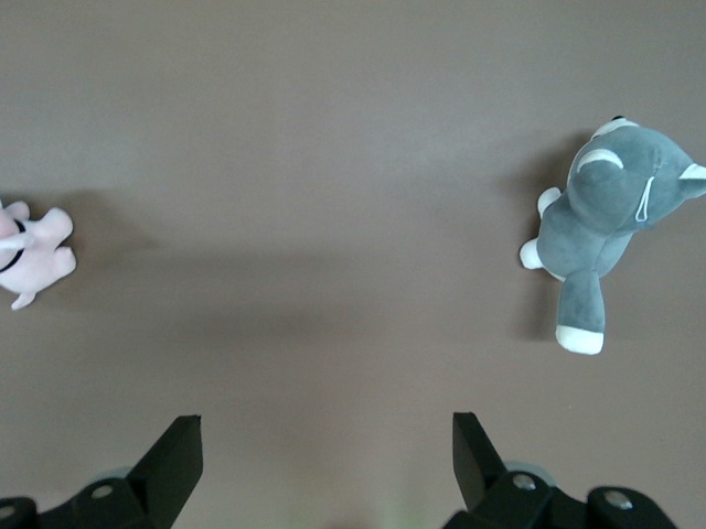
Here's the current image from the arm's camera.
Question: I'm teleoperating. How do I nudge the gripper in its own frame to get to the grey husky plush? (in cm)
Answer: 29.1 to the right, 12.0 up, 27.4 forward

